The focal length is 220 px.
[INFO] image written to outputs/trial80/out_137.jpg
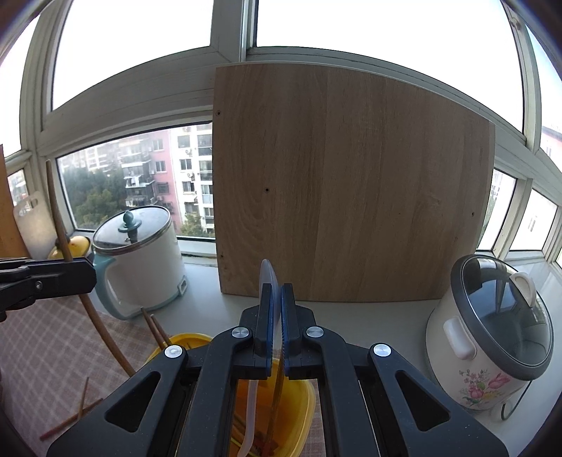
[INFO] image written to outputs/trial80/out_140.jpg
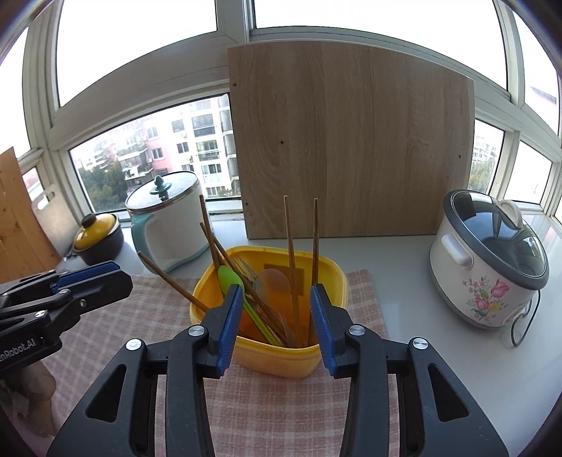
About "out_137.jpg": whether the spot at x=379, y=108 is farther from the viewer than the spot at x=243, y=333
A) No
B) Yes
B

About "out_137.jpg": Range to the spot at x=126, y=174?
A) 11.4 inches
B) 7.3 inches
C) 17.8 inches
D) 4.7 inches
C

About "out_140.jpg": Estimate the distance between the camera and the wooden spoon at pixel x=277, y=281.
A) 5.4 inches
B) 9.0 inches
B

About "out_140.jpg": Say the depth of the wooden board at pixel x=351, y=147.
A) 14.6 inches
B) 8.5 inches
A

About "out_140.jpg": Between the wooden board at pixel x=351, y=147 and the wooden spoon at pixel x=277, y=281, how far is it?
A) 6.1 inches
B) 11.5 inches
B

